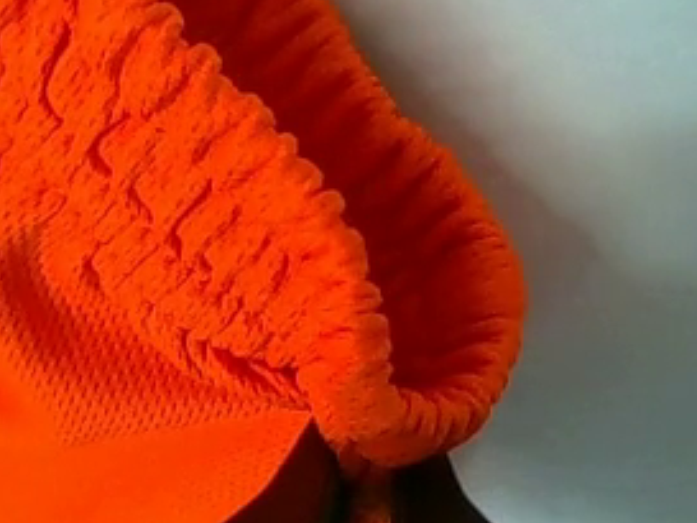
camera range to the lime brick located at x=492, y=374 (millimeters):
No lime brick in view
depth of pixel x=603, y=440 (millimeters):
138
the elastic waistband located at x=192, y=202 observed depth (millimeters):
131
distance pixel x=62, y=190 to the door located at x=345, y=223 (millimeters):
Can't see any door
